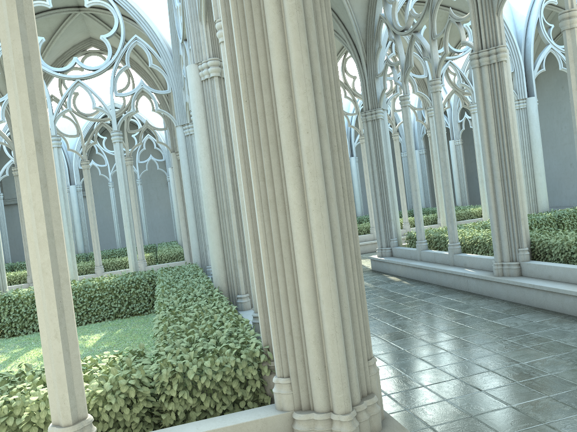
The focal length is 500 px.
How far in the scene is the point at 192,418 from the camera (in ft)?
11.6

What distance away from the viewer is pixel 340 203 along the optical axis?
11.1 ft

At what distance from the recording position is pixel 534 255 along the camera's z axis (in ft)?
27.2

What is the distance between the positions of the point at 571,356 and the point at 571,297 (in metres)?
1.72

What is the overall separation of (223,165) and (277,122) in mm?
3693

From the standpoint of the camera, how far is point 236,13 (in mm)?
3312

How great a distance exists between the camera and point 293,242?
325 cm

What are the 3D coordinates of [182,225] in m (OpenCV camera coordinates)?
(-3.37, 0.30, 15.93)

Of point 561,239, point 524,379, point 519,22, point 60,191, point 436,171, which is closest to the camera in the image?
point 524,379

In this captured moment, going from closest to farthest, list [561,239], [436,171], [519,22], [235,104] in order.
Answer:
[235,104] < [561,239] < [436,171] < [519,22]

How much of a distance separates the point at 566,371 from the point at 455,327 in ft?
6.61

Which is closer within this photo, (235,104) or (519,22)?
(235,104)

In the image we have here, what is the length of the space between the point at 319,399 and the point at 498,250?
6007 mm

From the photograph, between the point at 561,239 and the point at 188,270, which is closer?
the point at 561,239

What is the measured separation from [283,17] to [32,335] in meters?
8.74

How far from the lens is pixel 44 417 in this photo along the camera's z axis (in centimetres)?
330

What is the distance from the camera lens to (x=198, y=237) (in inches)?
452

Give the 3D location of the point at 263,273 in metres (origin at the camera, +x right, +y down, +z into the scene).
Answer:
(-0.17, 0.39, 3.38)

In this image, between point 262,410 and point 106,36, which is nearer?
point 262,410

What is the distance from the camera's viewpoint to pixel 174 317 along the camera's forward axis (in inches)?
215

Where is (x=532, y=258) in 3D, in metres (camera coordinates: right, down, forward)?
(4.07, 0.71, 8.32)

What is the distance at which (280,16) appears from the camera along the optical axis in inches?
126

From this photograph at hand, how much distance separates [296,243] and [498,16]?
6744mm
